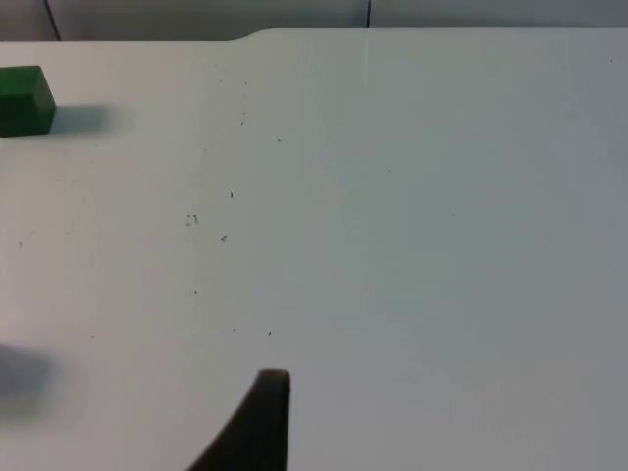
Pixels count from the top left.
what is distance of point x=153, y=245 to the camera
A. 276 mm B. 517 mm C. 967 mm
B.
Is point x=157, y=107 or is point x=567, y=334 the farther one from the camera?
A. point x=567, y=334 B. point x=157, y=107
B.
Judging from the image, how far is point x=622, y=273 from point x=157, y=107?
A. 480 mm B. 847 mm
A.
